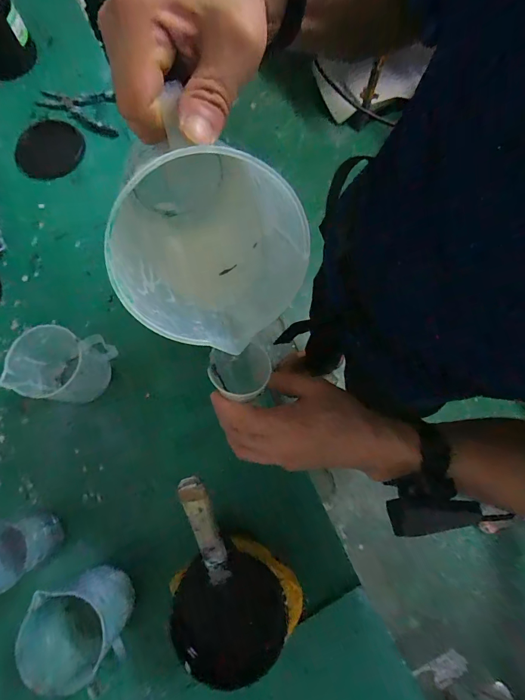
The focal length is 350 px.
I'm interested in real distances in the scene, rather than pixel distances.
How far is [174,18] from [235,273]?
17.7 centimetres

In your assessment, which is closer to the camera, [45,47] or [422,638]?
[45,47]

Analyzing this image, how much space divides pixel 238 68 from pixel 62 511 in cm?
57.3

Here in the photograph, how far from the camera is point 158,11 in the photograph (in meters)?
0.171

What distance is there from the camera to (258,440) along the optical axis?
307 mm

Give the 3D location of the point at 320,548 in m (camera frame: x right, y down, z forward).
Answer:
(0.087, 0.298, 0.533)

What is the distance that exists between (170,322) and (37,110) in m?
0.712

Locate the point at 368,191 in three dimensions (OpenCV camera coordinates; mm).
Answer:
(110, -164, 366)

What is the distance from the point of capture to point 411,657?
104.5cm

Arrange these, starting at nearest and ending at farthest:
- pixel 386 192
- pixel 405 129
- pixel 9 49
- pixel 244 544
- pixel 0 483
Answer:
pixel 405 129 → pixel 386 192 → pixel 244 544 → pixel 0 483 → pixel 9 49

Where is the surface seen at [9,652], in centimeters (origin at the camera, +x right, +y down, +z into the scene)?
(-34.9, 41.6, 48.8)

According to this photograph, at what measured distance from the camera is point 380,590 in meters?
1.205

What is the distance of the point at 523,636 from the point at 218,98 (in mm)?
1260

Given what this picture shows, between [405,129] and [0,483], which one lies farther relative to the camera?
[0,483]

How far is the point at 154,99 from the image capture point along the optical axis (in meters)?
0.192

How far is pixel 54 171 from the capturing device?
679 mm

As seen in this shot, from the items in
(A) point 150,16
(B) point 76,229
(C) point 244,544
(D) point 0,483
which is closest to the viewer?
(A) point 150,16

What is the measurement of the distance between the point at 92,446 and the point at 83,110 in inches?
25.70

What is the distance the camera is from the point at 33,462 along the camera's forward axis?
524mm

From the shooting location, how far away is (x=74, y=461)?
529 millimetres

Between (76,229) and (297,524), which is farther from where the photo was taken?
(76,229)

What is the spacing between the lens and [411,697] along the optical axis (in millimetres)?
852

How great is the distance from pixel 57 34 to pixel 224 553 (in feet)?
3.421
